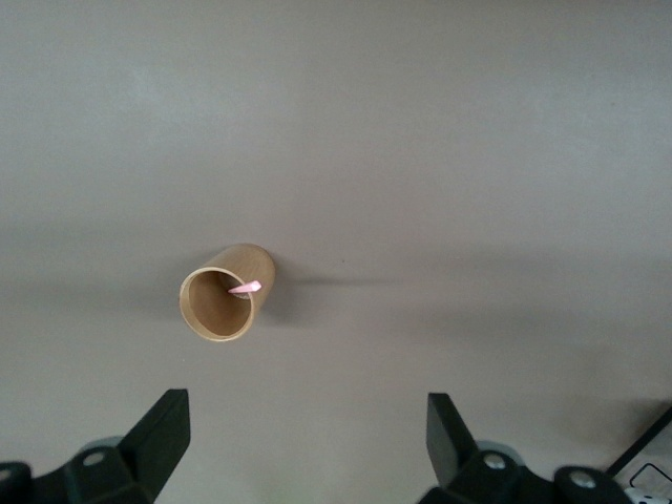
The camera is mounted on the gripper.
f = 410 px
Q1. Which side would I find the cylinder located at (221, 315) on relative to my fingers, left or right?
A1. My answer: left.

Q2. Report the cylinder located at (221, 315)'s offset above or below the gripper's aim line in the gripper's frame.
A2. Shift 0.050 meters down.

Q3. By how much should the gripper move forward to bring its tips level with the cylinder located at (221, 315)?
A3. Around 0.314 meters to go.

